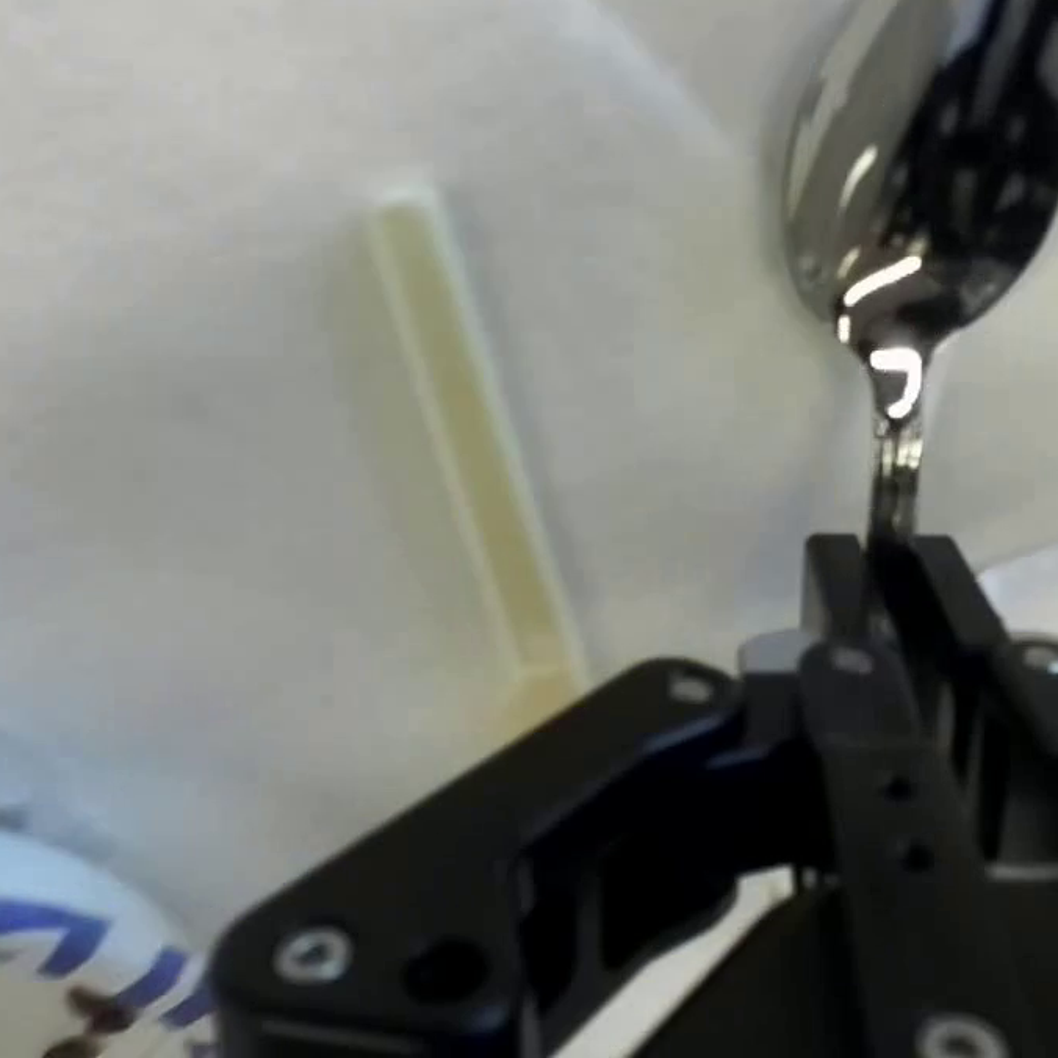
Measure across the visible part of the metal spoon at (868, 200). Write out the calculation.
Physical size ≈ 3.4 cm
Opposite edges: (784, 163), (1022, 268)
Size in pixels = √((1022 − 784)² + (268 − 163)²) = 260 px
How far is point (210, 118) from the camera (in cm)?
12.8
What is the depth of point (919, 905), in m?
0.082
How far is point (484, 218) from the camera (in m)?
0.141
